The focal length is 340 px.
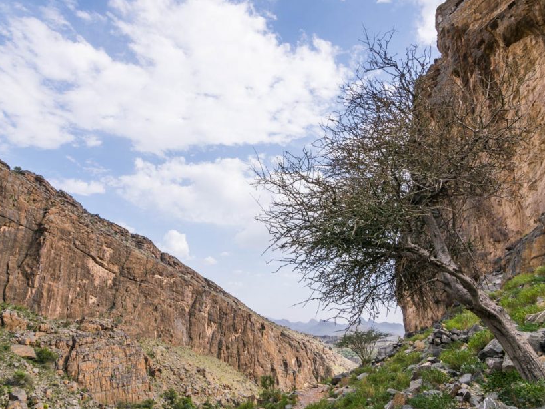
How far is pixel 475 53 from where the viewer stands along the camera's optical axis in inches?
793

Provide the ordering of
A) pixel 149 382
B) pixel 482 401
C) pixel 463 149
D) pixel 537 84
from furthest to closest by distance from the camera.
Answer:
pixel 149 382
pixel 537 84
pixel 463 149
pixel 482 401

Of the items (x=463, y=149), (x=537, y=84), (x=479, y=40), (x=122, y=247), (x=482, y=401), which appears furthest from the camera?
(x=122, y=247)

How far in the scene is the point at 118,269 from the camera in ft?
203

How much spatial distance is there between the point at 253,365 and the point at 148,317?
25952 millimetres

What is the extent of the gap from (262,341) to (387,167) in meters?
81.6

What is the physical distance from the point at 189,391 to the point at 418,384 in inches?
2070

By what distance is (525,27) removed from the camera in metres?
17.6

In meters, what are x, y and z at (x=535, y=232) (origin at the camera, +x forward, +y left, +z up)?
(14.36, -10.92, -1.15)

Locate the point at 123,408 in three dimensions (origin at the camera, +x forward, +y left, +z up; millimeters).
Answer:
(42657, 18191, -24913)

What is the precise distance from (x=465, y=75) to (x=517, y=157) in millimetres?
7820

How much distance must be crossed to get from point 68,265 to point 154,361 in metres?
20.4

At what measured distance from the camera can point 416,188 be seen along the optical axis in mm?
6575

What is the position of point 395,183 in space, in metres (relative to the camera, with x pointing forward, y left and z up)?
(6.08, -2.17, 0.38)

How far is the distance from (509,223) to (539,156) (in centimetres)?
400

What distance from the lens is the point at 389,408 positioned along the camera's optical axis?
681 centimetres

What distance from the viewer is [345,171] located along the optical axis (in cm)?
654

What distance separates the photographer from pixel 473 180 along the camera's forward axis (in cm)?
681

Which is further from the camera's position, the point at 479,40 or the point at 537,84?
the point at 479,40

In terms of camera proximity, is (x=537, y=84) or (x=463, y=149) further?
(x=537, y=84)

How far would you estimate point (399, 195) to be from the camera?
19.8 ft

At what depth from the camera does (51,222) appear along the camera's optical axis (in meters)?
54.0

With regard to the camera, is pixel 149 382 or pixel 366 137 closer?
pixel 366 137
